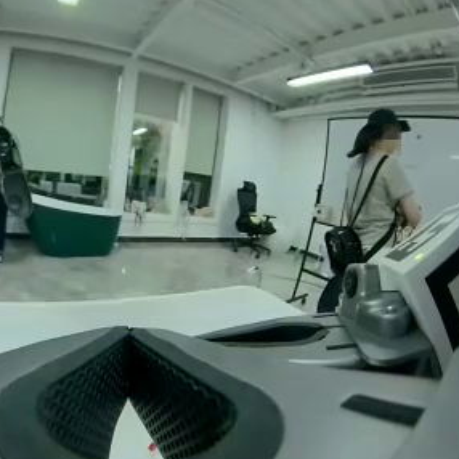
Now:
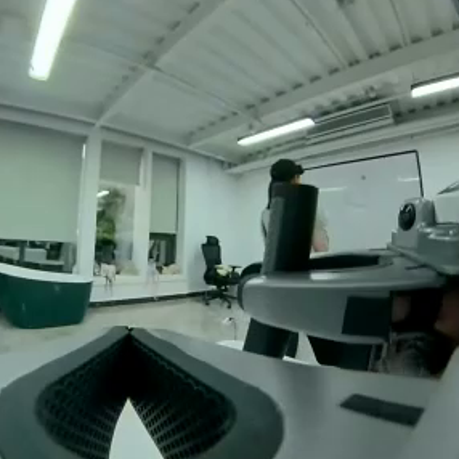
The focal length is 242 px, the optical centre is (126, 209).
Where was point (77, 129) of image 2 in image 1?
[113, 59]
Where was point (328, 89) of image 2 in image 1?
[390, 35]
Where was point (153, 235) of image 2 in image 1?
[188, 175]
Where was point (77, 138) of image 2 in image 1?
[113, 69]
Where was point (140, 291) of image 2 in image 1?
[169, 230]
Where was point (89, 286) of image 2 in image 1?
[118, 220]
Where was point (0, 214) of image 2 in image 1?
[33, 147]
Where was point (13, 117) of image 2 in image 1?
[45, 48]
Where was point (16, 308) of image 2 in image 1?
[47, 238]
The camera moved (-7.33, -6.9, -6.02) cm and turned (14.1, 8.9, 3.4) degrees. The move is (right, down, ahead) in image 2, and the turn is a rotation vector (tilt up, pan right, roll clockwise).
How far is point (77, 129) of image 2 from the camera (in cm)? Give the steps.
Same point in image 1: (113, 59)
Lens distortion: too large to triangulate
Estimated depth ≈ 358.7 cm
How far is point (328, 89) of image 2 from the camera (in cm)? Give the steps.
Same point in image 1: (390, 35)
Lens distortion: too large to triangulate
Estimated depth ≈ 212.1 cm
